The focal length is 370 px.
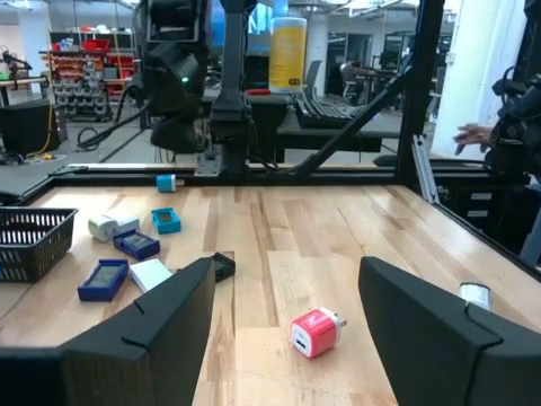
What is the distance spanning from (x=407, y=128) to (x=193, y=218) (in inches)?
18.80

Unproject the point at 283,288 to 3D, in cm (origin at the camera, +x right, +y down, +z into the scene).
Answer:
(1.4, 9.7, 41.8)

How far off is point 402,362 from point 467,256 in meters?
0.488

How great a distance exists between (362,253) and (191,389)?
17.65 inches

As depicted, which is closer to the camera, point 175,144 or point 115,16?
point 175,144

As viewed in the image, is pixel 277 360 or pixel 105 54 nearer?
pixel 277 360

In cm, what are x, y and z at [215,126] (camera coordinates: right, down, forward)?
(-10.7, -14.7, 70.5)

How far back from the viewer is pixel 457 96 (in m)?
3.316

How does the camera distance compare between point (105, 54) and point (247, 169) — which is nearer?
point (247, 169)

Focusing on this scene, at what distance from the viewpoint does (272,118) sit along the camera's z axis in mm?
1079

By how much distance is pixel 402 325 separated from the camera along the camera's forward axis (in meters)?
0.082

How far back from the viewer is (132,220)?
537mm

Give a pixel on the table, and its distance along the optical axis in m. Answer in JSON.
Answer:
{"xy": [343, 237], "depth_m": 0.550}

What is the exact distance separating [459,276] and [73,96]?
4.460 meters

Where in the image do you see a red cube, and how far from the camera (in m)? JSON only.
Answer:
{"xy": [315, 334], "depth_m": 0.306}

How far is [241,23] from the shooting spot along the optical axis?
2.177ft

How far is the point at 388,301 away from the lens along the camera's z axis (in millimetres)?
88

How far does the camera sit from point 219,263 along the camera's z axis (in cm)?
43.8

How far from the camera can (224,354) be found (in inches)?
12.42
